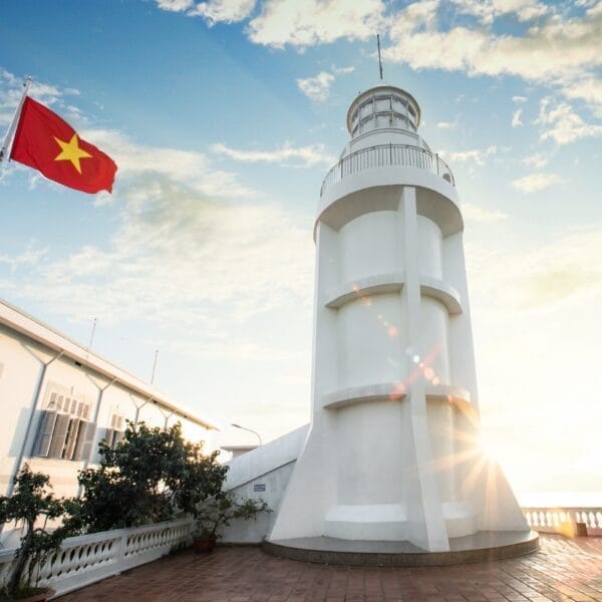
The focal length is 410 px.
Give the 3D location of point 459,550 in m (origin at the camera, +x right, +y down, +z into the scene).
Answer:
(3.43, 5.42, 8.90)

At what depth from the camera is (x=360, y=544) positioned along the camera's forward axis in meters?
9.86

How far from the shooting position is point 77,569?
727 cm

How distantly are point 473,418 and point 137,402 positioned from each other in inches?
521

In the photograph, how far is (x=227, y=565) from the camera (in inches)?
358

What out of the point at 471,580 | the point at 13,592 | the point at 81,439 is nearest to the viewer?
the point at 13,592

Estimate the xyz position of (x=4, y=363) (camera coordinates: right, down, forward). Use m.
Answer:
(-7.68, 1.62, 10.60)

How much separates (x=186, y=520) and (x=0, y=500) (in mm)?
7018

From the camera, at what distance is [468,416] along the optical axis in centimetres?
1259

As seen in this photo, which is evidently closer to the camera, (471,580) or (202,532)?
(471,580)

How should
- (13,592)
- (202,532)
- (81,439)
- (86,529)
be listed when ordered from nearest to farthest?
(13,592) < (86,529) < (202,532) < (81,439)

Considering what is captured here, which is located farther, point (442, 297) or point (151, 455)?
point (442, 297)

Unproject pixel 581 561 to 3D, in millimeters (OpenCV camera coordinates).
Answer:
(5998, 5569, 8758)

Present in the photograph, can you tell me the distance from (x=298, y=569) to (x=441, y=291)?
841 cm

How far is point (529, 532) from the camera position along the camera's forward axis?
11.3 m

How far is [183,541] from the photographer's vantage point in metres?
11.2

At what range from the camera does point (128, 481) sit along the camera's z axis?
8.86 meters

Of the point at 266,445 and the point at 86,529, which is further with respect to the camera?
the point at 266,445

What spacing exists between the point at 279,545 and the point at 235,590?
3.27m

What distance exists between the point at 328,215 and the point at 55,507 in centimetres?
1160

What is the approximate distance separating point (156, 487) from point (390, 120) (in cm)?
1526

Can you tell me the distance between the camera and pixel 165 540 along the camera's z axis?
1029 centimetres

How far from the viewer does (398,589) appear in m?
6.86
